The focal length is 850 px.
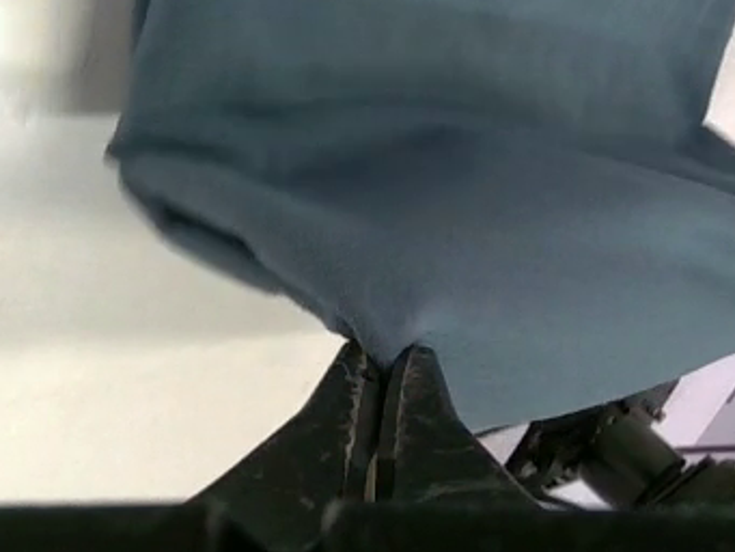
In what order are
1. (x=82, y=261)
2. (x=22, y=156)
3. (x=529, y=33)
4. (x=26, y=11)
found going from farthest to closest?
(x=529, y=33) > (x=82, y=261) > (x=22, y=156) > (x=26, y=11)

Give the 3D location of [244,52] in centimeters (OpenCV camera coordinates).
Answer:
(-3.0, -5.6, 21.3)

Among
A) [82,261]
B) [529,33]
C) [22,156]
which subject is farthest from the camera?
[529,33]

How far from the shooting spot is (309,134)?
23.0cm

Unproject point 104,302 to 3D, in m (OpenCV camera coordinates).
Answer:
(-0.078, 0.008, 0.256)

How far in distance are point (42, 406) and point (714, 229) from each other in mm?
219

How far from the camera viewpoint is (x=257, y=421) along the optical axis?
0.34 m

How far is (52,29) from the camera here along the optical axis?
19.6 centimetres

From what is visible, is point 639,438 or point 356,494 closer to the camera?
point 356,494

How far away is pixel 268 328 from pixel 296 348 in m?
0.02

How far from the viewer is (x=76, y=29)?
199 millimetres

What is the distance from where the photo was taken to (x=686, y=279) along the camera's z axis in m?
0.27

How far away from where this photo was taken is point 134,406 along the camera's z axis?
29.2cm

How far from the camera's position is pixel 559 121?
0.31 m

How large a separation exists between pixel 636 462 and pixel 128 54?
46.3 centimetres

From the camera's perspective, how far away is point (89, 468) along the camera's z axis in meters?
0.30

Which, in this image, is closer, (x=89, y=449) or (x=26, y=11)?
(x=26, y=11)

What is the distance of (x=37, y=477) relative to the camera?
284mm

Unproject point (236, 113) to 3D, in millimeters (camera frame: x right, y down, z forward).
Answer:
(-33, -41, 218)

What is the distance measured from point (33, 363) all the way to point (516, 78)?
17.9 centimetres

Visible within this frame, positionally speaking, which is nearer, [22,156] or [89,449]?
[22,156]

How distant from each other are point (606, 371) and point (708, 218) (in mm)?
64

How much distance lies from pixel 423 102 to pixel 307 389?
0.14m
